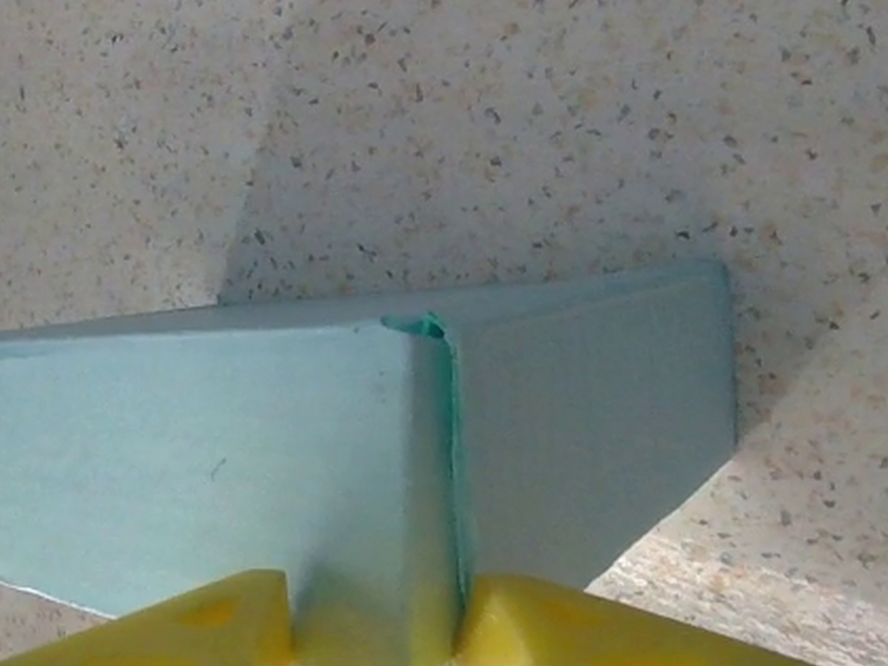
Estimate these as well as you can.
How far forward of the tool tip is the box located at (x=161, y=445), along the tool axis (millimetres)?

24 millimetres

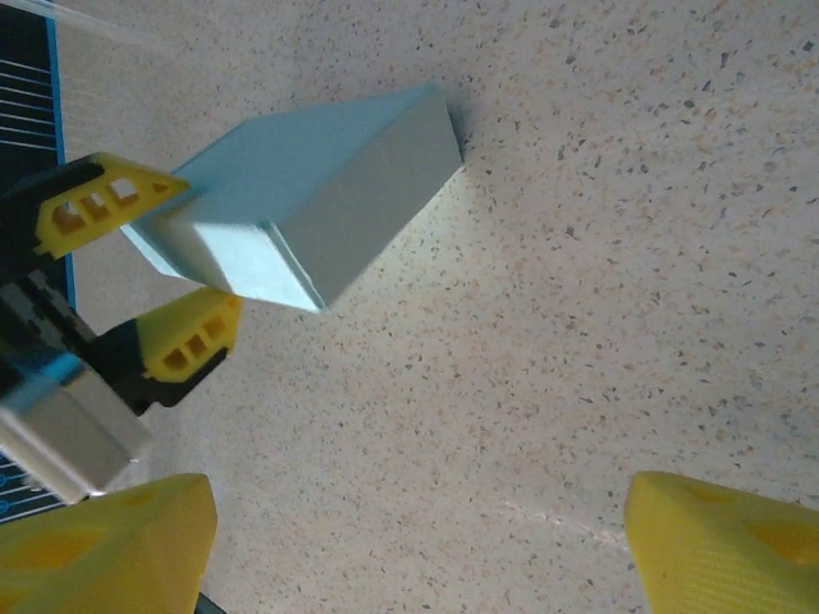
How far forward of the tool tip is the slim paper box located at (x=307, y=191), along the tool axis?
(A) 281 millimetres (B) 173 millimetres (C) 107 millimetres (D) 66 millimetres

C

